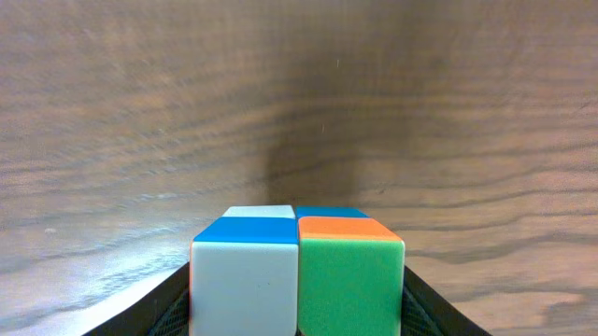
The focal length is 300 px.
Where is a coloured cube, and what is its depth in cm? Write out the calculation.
Position in the image: (351, 258)
Edge pixels: (299, 272), (403, 272)
Size in the image = 403 − 299 = 104 px
Physical size ≈ 2.6 cm
Distance from the camera = focal length × physical size / size in the image = 300 × 2.6 / 104 = 7.5 cm
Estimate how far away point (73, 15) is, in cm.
13.7
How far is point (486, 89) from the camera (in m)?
0.155
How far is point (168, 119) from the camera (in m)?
0.143
